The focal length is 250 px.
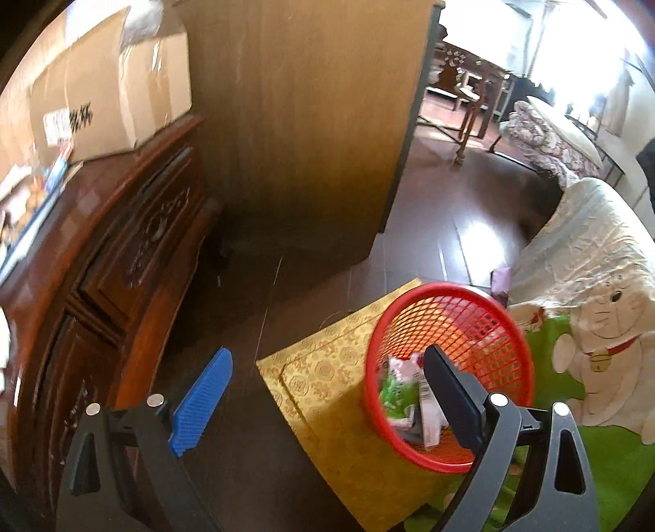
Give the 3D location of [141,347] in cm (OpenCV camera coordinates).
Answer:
(-31.4, 11.7, 32.8)

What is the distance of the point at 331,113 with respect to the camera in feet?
1.38

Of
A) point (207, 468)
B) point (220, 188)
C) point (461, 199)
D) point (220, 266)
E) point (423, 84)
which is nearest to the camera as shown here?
point (423, 84)

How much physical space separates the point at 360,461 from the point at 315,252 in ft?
1.90

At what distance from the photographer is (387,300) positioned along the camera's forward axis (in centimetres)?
47.6

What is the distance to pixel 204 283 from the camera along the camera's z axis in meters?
0.67

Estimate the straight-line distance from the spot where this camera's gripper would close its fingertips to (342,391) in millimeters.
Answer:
282

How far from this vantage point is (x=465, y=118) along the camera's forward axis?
4.212 ft

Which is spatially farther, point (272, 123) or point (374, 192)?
point (374, 192)

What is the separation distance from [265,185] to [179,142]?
0.26m

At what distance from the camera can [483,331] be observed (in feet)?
0.96

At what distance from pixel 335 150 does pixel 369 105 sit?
0.415 feet

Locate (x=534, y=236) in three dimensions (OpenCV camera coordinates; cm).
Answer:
(103.2, -20.9, 93.8)

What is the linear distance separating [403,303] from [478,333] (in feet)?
0.46

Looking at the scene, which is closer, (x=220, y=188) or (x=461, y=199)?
(x=220, y=188)

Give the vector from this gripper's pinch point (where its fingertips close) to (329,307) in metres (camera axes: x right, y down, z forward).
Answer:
(0.004, 0.043, 0.522)

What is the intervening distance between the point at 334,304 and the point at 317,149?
38.6 cm

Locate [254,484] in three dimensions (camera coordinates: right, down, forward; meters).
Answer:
(-0.161, 0.450, 0.393)

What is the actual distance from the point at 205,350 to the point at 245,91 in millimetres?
600

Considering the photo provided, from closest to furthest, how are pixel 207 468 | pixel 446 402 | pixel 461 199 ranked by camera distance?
pixel 446 402 < pixel 207 468 < pixel 461 199

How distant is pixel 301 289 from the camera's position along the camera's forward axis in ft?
2.22

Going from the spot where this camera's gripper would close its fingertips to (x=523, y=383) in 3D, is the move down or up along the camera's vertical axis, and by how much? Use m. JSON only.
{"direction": "down", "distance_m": 0.092}

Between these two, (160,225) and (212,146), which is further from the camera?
(212,146)

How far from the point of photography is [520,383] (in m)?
0.22

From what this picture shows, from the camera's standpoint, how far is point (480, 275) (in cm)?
75.8

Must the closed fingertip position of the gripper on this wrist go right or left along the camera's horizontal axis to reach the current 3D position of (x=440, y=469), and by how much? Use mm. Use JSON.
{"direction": "right", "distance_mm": 102}

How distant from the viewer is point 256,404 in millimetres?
503
